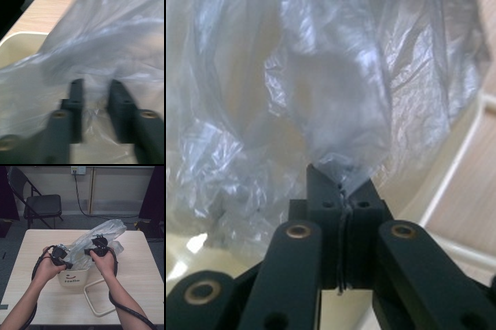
Find the depth of the bag at column 289, row 88. A rough figure will do. Answer: approximately 11 cm
Distance between point column 267, row 151 and the bag at column 289, row 88 please
A rough figure will do. Answer: approximately 4 cm
Which is closer to the camera if you compare point column 421, row 99 and point column 478, row 178? Answer: point column 421, row 99
distance from camera to point column 267, row 151? A rough figure will do. Answer: approximately 13 cm
So how far away from us is point column 203, row 48 in this picture? A rough figure will do. Answer: approximately 14 cm
If you measured straight from point column 478, row 178 to point column 203, row 48 with a ruler, what would you get? A rough figure will do. Answer: approximately 26 cm
Is it more than 12 cm from the camera to point column 455, row 176? True or false? Answer: true
Which one is less deep in the scene, point column 482, row 99 or point column 368, row 267? Answer: point column 368, row 267
